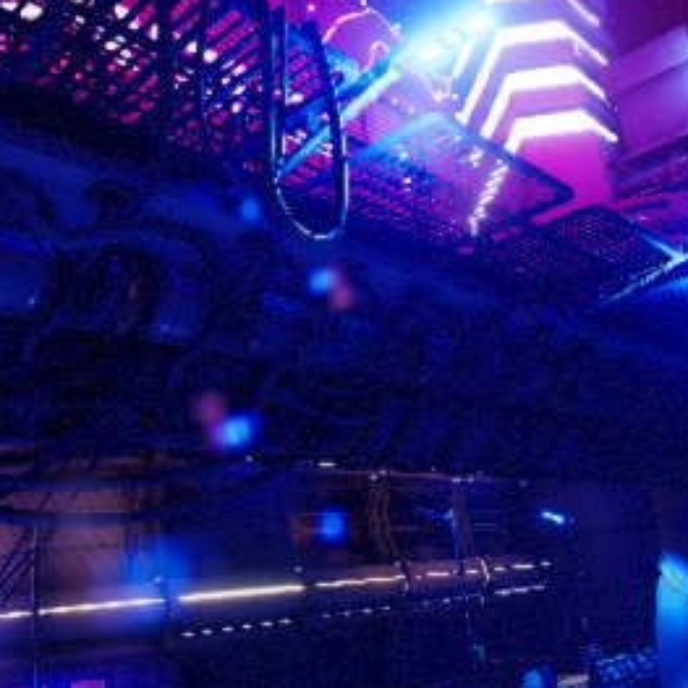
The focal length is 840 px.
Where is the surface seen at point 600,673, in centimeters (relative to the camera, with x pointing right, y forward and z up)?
(815, 2768, -1064)

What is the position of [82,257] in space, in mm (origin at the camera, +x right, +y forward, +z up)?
(-2548, 7913, 833)

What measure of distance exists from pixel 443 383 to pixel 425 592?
1756 cm

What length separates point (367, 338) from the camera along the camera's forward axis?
11843 mm

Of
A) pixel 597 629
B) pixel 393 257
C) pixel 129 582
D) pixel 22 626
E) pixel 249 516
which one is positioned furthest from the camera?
pixel 597 629

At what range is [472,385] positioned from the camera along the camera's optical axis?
1406 centimetres

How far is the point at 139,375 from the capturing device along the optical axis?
992 centimetres

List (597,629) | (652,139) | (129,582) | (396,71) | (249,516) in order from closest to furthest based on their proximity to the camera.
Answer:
1. (396,71)
2. (129,582)
3. (249,516)
4. (597,629)
5. (652,139)

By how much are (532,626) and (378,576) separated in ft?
37.2

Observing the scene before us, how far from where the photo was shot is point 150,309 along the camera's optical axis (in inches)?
355

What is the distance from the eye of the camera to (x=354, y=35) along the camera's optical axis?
112 ft

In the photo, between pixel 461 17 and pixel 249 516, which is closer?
pixel 461 17

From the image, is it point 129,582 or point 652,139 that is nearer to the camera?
point 129,582

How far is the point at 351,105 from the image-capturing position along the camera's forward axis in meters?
7.79

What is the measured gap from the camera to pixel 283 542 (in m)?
25.7

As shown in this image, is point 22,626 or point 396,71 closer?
point 396,71

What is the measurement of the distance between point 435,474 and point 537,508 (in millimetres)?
6960

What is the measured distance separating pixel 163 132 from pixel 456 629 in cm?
3000

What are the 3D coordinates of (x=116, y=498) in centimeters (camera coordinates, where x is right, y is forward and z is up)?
(-610, 2179, -409)

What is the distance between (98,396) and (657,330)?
37.6 feet

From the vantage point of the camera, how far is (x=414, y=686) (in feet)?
92.4

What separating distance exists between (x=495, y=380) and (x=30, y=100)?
940 centimetres

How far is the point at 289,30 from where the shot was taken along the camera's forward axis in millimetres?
6477
